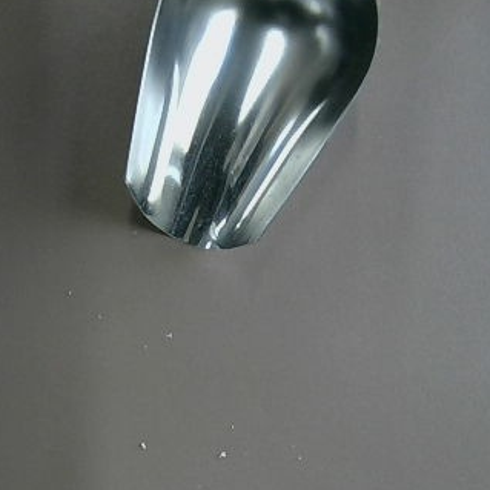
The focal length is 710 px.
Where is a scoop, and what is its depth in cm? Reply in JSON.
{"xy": [263, 39], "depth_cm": 32.1}
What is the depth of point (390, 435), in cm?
35.3
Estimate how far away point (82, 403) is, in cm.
34.8
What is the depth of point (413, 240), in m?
0.351
